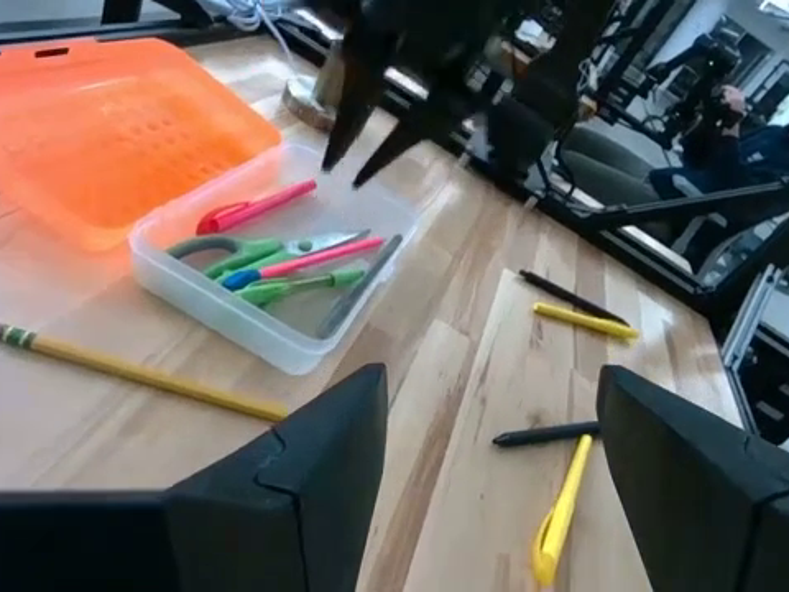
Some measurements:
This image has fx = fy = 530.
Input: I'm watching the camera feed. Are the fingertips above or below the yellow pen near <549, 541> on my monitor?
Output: In the image, the fingertips are above the yellow pen near <549, 541>.
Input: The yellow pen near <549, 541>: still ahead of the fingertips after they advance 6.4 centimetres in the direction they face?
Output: Yep
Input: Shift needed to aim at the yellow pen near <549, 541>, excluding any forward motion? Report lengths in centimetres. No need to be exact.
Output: Jog 5 centimetres right and 19 centimetres down.
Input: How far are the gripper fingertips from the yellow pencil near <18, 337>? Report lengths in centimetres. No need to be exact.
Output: 26 centimetres, roughly.
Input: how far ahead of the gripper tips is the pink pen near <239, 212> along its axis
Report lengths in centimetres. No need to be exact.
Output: 29 centimetres.
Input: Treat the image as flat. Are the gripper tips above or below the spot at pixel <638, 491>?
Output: In the image, the gripper tips are above the spot at pixel <638, 491>.
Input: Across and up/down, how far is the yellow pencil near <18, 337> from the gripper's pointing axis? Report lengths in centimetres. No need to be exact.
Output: It's 22 centimetres left and 5 centimetres down in the gripper's frame.
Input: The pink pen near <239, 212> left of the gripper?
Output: Yep
